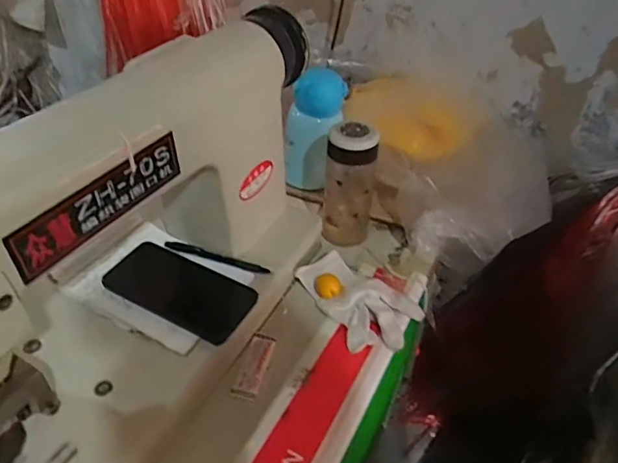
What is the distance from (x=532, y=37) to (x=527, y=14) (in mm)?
39

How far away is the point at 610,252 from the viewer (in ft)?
2.58

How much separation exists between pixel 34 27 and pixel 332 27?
94.8cm

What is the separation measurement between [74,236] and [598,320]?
2.464ft

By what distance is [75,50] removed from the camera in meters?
1.44

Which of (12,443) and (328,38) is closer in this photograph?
(12,443)

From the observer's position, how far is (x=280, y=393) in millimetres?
536

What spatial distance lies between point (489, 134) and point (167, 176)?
27.87 inches

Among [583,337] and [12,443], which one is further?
[583,337]

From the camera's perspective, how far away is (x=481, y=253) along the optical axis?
676mm

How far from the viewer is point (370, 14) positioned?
969 millimetres

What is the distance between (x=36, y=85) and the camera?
5.108 feet

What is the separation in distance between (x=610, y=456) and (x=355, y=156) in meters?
0.54

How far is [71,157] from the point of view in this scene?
37.0cm

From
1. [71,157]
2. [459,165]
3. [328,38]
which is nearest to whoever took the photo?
[71,157]

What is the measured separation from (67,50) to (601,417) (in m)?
1.55

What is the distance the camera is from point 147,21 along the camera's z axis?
1035mm

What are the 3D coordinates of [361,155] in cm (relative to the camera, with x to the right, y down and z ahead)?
(6.6, -9.5, 62.3)

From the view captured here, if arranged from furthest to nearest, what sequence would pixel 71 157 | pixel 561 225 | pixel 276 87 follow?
pixel 561 225 > pixel 276 87 > pixel 71 157

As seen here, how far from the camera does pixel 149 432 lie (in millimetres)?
450

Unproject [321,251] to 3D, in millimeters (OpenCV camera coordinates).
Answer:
(17, 29, 721)

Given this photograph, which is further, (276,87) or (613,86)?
(613,86)

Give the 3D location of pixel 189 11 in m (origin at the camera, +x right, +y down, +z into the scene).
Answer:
(-0.246, -0.454, 1.032)
